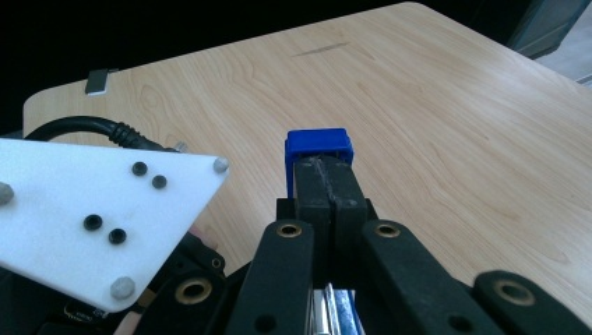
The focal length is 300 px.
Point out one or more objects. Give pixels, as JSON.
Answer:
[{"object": "raised lid", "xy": [317, 143]}]

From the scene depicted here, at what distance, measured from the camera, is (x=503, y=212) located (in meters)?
0.248

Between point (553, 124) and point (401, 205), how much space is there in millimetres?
216

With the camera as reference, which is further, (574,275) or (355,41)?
(355,41)

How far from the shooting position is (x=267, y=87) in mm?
358

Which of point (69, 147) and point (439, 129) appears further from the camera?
point (439, 129)

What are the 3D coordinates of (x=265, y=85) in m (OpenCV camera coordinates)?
(-0.034, -0.098, 0.359)

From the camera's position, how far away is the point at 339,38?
438 mm

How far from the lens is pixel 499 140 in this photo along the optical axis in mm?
304

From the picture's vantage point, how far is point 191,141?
0.297 m

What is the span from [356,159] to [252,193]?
0.333 ft

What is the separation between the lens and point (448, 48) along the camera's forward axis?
16.71 inches

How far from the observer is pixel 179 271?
0.452ft

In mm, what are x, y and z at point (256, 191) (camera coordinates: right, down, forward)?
(-33, 20, 258)

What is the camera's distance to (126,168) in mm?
90

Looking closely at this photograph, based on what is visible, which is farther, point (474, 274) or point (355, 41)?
point (355, 41)

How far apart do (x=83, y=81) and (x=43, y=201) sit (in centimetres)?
36.7

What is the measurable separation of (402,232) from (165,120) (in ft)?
0.984
